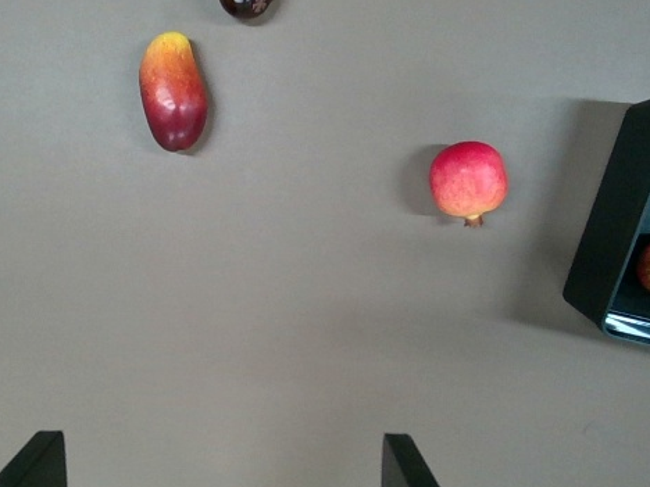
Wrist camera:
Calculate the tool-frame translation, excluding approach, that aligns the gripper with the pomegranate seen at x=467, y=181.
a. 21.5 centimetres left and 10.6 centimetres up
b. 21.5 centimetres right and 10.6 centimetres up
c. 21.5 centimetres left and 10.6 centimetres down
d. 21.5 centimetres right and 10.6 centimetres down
b

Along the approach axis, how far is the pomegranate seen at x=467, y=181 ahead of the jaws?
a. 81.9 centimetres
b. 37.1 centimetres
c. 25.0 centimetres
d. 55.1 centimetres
b

